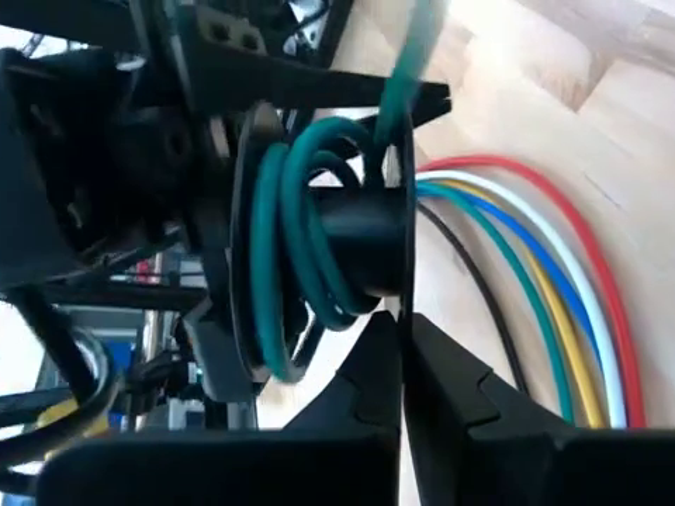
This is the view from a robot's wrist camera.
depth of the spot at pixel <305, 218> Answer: Approx. 0.106m
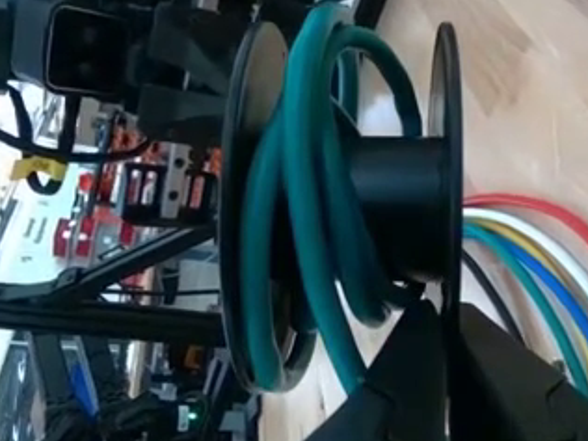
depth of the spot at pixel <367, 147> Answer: Approx. 0.107m
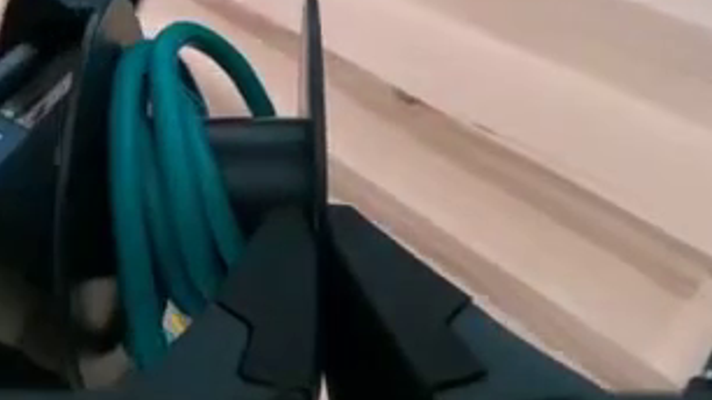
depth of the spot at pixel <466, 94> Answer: Approx. 0.334m
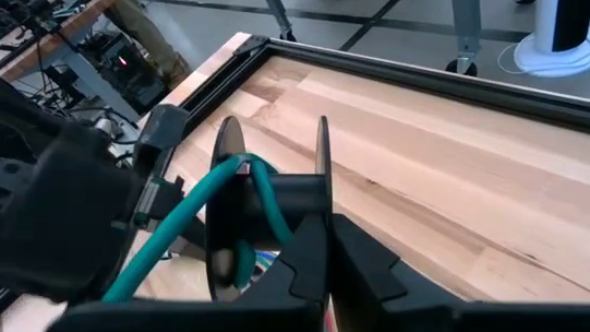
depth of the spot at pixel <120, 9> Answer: Approx. 2.009m
